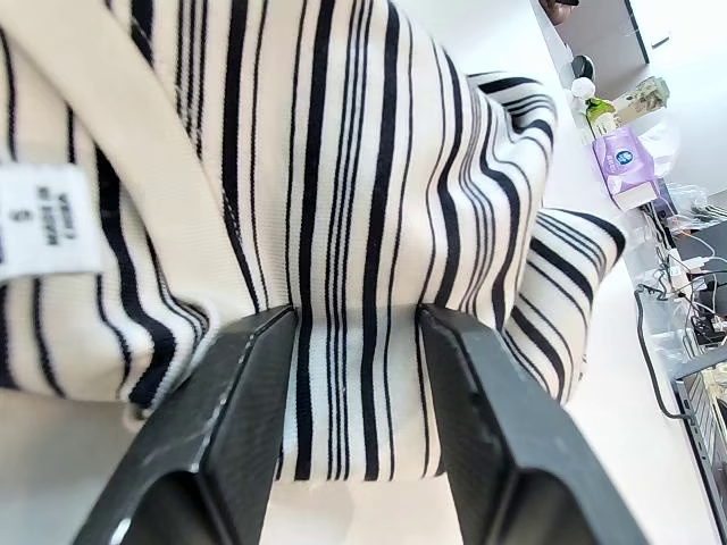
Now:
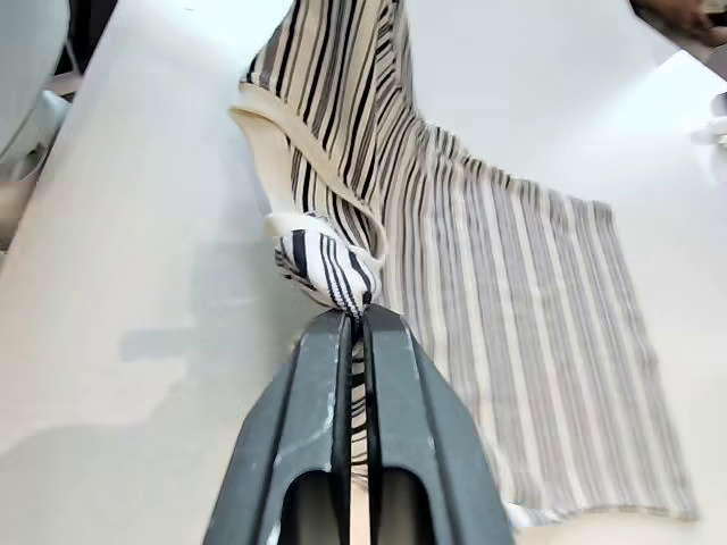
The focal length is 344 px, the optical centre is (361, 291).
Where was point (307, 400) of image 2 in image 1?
on the gripper
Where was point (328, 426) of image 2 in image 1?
on the gripper
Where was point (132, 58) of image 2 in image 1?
out of view
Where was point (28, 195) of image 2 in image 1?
out of view
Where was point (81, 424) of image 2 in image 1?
out of view
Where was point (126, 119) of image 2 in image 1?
out of view
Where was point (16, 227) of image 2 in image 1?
out of view
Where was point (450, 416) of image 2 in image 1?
on the gripper
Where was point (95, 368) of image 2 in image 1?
out of view
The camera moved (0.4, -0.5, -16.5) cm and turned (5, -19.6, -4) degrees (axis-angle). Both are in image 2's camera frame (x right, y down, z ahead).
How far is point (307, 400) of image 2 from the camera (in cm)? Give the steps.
Same point in image 1: it moves with the camera, so can't triangulate
Depth by eye ≈ 6.3 cm
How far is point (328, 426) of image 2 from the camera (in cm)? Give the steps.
Same point in image 1: it moves with the camera, so can't triangulate
Depth by eye ≈ 5.9 cm
